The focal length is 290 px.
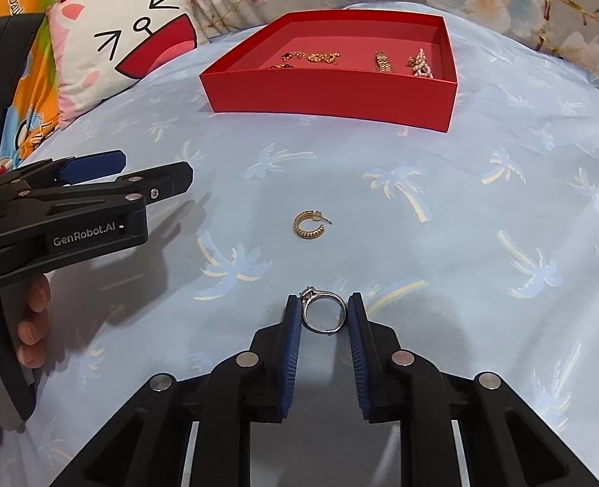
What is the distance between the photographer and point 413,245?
0.474ft

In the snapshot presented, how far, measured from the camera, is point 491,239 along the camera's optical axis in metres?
0.138

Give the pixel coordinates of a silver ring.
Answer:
(323, 311)

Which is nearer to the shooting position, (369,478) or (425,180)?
(369,478)

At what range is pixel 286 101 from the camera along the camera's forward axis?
24.1 cm

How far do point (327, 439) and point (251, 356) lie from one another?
53 millimetres

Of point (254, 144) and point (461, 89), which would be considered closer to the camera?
point (254, 144)

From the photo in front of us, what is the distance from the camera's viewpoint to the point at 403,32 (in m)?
0.318

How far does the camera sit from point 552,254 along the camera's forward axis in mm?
122

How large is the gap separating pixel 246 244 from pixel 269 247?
1.4cm

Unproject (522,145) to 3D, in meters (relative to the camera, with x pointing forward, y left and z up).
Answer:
(0.189, -0.200, 0.088)

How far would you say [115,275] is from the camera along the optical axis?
16.0 centimetres

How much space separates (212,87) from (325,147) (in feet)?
0.478

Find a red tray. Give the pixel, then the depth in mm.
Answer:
(324, 95), 222 mm

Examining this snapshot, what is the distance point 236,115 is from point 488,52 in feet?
1.174

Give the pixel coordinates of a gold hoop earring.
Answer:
[309, 225]

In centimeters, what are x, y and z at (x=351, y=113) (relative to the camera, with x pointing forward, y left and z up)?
(22.9, -4.4, 11.4)

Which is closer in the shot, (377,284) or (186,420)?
(186,420)

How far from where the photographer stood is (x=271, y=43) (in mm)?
338

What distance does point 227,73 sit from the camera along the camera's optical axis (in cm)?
23.2

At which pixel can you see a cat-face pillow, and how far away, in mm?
[125, 40], 382 mm
